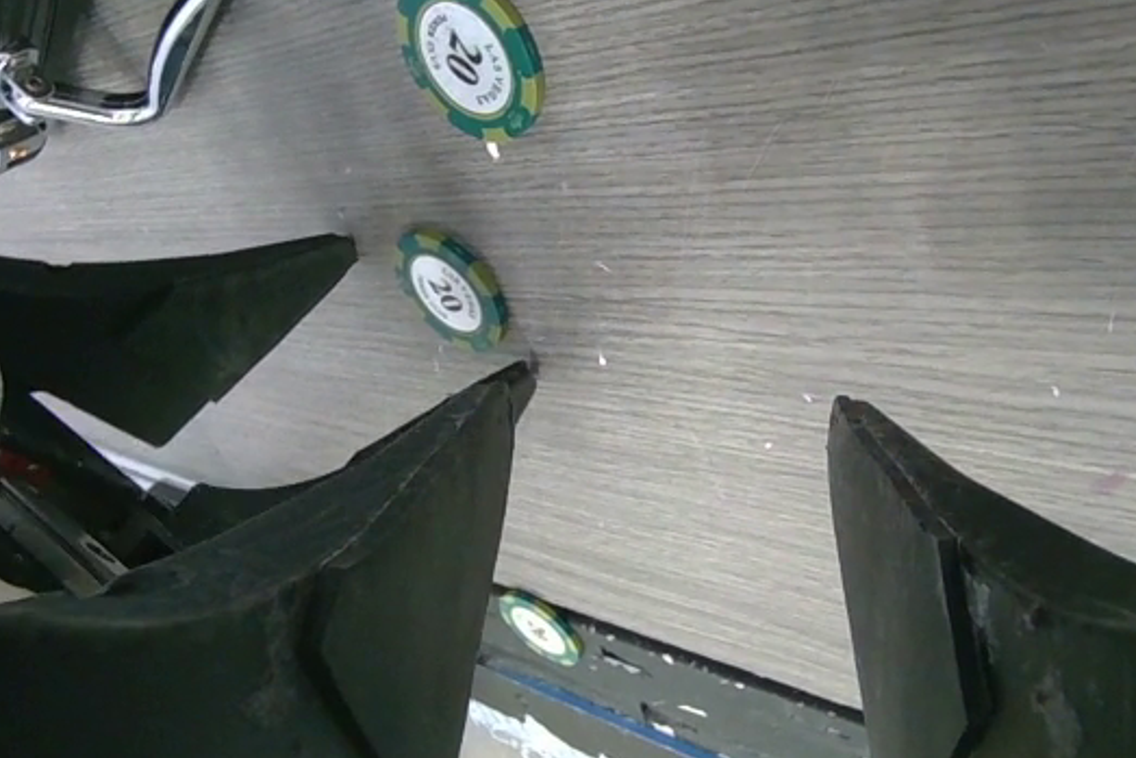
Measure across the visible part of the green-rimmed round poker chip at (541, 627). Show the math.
Physical size: about 4.0 cm
Endpoints: (508, 594), (577, 663)
Apparent size = sqrt((577 - 508)^2 + (663 - 594)^2) = 98 px
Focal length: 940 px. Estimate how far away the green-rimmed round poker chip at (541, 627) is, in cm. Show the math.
Depth = focal length * physical size / apparent size = 940 * 4.0 / 98 = 38.4 cm
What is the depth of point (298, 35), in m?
0.237
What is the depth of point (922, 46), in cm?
14.9
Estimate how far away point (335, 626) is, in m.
0.074
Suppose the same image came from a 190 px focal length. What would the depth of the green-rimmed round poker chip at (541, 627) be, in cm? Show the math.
Depth = focal length * physical size / apparent size = 190 * 4.0 / 98 = 7.8 cm
